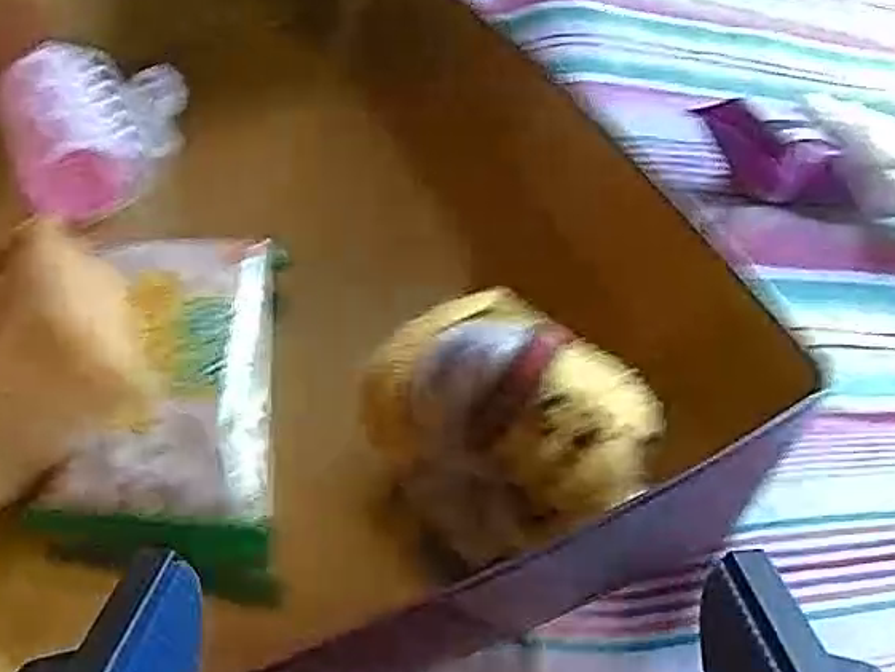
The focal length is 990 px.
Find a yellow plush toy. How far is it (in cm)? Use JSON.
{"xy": [512, 409], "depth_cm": 21.4}
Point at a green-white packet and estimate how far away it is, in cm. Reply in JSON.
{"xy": [193, 401], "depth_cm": 24.0}
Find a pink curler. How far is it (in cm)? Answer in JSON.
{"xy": [82, 130], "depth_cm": 30.2}
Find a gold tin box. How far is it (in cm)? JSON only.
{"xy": [632, 225], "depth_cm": 30.1}
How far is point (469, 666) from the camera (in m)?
0.23
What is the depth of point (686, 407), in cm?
29.6
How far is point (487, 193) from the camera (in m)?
0.35
